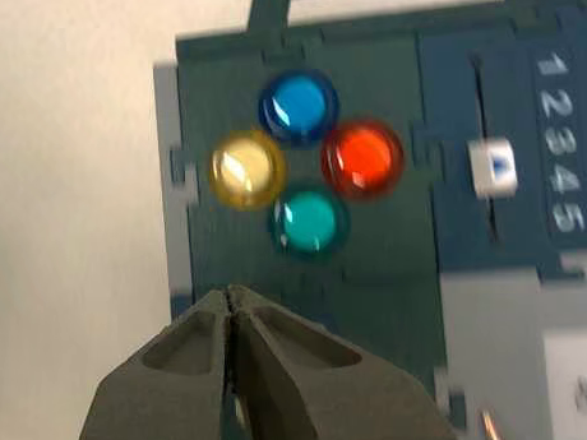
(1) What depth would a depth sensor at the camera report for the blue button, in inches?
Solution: 8.8 inches.
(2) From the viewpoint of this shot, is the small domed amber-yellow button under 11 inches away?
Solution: Yes.
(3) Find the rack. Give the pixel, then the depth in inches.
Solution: No rack in view.
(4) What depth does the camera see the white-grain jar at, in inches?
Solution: White-grain jar not visible.
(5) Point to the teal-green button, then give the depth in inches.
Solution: (309,223), 8.8 inches
